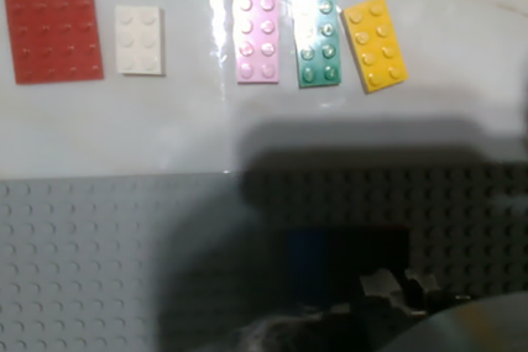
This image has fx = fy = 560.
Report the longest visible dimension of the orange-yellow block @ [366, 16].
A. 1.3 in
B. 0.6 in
A.
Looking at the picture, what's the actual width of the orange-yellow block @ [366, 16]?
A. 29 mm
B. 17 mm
B.
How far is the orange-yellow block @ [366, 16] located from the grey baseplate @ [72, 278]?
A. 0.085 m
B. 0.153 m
B.
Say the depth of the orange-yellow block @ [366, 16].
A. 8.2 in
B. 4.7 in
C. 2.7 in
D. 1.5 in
A.
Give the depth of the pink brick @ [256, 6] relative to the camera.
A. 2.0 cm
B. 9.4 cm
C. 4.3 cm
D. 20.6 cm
D.
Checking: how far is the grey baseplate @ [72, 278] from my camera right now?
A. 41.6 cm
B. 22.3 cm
B.
